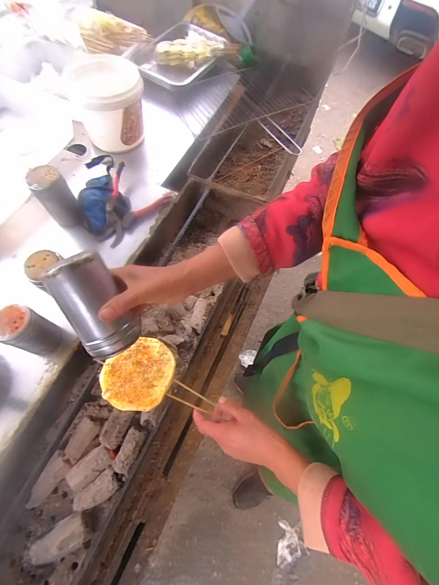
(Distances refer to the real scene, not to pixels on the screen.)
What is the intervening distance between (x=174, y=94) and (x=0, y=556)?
1103 millimetres

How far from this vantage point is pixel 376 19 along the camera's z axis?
1.767 meters

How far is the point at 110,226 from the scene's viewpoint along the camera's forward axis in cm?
61.1

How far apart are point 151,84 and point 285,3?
0.422 metres

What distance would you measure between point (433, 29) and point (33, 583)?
313.5 cm

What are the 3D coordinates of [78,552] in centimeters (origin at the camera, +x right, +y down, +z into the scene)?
(-23.1, 42.7, 45.4)

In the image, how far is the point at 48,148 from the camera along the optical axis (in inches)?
30.56

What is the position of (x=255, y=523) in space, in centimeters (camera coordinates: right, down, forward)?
(13.3, 85.8, 102.7)

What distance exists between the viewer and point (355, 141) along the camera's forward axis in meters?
0.234

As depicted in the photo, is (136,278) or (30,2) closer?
(136,278)

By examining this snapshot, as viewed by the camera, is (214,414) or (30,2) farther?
(30,2)

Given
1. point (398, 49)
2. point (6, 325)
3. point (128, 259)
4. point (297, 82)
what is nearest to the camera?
point (6, 325)

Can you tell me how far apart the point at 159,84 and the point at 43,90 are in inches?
11.69

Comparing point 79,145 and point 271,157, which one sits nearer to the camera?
point 79,145

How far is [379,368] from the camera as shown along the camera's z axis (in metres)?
0.195

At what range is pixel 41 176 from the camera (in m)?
0.522

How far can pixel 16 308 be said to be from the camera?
0.429 m

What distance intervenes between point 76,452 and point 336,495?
0.420 metres

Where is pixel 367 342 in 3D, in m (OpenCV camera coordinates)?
(0.119, 0.040, 0.222)

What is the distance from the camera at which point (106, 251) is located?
597 mm

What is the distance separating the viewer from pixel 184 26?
2.931 ft

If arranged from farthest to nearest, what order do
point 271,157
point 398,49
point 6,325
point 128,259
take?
point 398,49, point 271,157, point 128,259, point 6,325

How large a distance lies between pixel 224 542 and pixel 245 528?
0.288 ft
